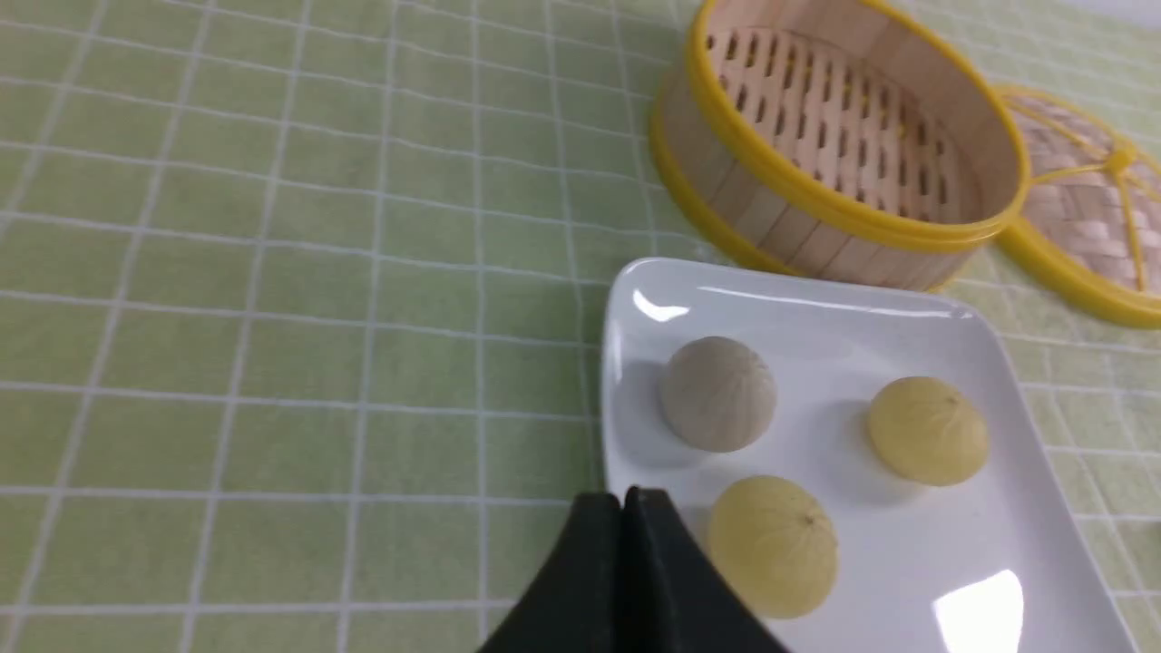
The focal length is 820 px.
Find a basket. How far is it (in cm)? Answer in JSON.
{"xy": [840, 155], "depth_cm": 49.6}
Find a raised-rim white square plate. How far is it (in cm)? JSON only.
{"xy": [969, 579], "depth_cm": 36.7}
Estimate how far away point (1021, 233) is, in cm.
51.8
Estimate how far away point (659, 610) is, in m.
0.084
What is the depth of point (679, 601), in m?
0.084
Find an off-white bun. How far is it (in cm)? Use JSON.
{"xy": [719, 395], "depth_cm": 34.3}
